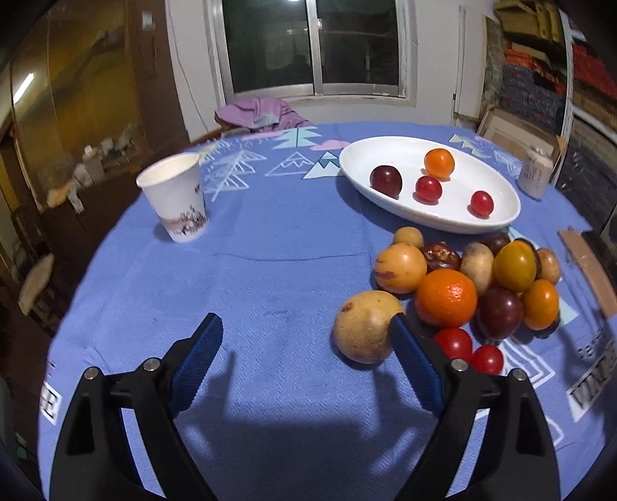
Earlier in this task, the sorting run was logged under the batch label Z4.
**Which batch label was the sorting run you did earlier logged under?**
Batch label Z4

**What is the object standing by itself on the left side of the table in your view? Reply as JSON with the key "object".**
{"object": "paper cup"}

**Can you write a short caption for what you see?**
A gripper reaches over a table with a pile of colorful round fruits and a few more in a white dish.

**For this image, is the paper cup located at <177, 200> less than 10 cm away from the camera? Yes or no?**
No.

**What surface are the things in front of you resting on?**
They are resting on a table covered with a blue patterned cloth.

**Give the depth of the dark plum located at <385, 180> relative to the camera. Round it.**
About 24 cm.

